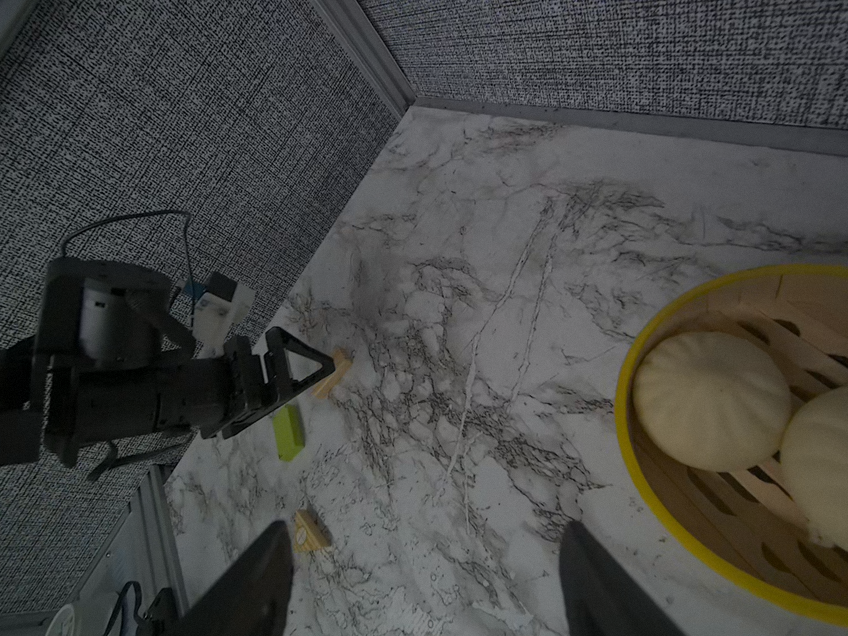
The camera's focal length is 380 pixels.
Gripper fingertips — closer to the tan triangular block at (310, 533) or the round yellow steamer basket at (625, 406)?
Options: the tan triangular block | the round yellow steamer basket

the round yellow steamer basket

